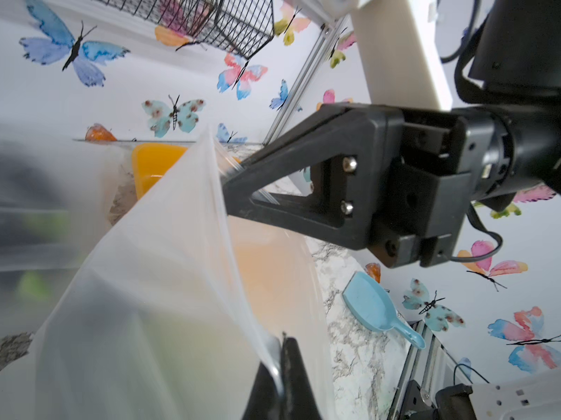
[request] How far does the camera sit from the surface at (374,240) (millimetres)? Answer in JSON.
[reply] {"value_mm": 116}
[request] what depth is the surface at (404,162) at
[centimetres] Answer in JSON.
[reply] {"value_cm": 10.5}
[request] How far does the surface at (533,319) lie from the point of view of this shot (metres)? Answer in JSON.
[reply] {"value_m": 0.550}
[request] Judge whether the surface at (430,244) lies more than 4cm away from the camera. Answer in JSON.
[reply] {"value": true}
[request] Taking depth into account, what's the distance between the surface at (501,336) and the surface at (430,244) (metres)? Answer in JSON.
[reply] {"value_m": 0.743}
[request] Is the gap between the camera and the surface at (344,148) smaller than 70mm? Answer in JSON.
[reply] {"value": false}
